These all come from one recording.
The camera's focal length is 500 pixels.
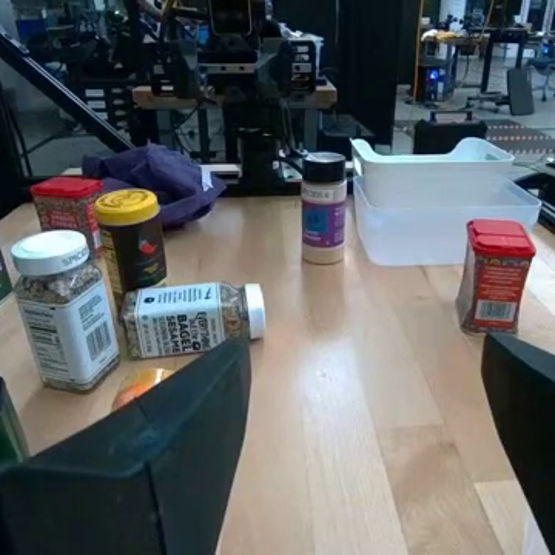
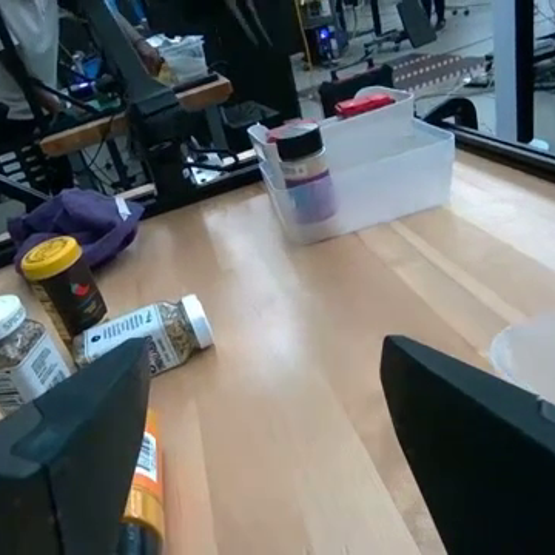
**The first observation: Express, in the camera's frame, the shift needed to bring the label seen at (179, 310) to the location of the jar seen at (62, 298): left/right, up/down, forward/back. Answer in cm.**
Left: 6.3cm, up: 1.2cm and back: 5.3cm.

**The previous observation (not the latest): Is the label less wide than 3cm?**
No.

